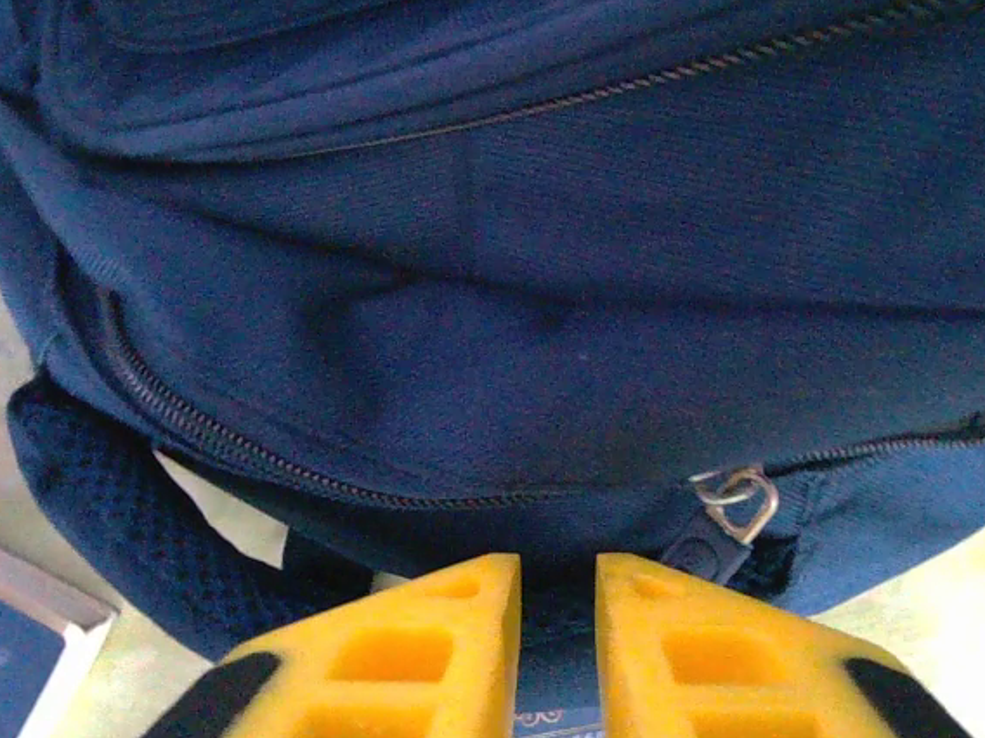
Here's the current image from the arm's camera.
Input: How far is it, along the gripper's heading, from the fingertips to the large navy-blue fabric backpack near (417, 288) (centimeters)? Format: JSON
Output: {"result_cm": 2.5}
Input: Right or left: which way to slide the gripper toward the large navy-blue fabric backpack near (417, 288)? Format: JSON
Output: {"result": "left"}
